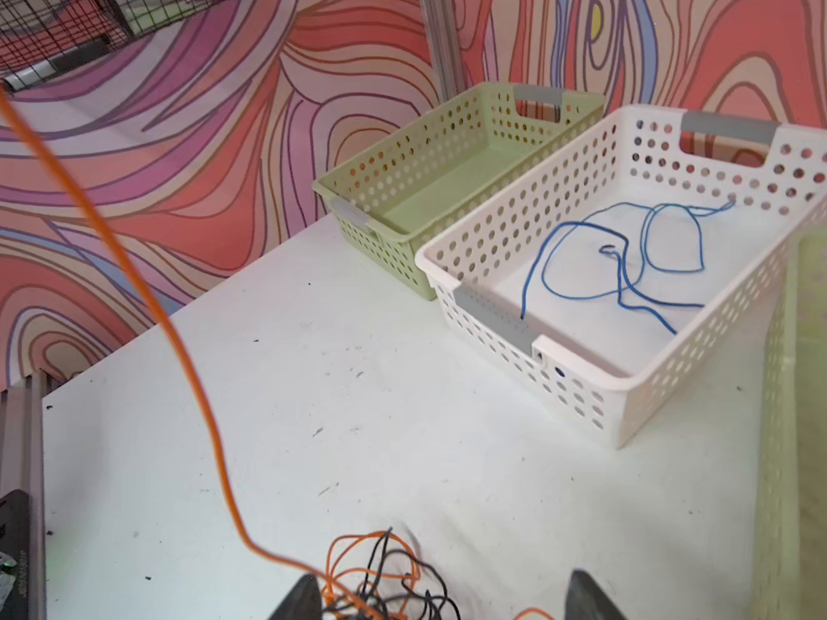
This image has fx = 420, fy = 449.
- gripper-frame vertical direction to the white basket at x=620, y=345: Down
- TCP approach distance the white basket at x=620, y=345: 25 centimeters
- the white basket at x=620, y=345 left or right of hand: Right
